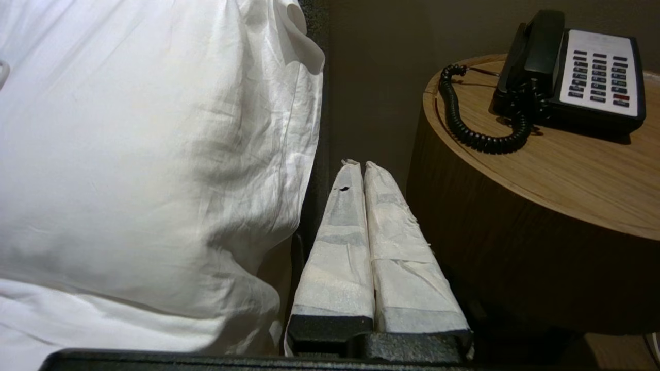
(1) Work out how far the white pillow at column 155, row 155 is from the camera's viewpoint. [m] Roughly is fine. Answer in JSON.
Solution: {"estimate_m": 0.25}
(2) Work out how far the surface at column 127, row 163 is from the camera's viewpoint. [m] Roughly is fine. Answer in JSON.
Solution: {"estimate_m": 0.24}
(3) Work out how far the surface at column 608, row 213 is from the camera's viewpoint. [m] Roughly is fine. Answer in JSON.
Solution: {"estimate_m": 0.29}
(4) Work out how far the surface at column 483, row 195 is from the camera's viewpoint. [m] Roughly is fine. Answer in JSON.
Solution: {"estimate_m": 0.33}
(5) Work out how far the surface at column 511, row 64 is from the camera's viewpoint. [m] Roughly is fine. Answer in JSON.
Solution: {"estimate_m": 0.43}
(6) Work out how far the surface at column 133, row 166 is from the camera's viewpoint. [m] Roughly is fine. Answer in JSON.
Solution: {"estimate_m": 0.24}
